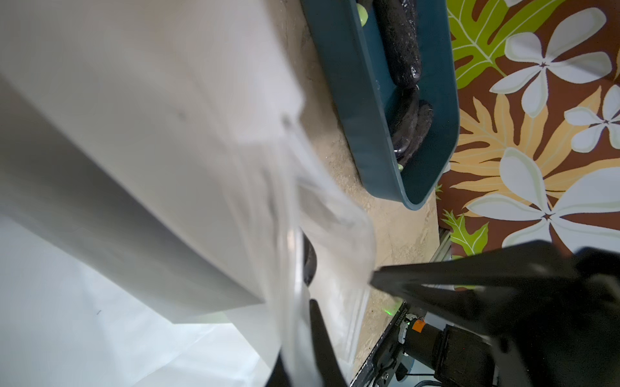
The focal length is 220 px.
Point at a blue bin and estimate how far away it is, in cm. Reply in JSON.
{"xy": [349, 44], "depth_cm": 20.9}
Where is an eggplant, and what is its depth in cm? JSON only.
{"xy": [397, 20], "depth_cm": 31.0}
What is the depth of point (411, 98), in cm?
35.6
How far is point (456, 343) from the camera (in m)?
0.34
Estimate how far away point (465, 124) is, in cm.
50.0
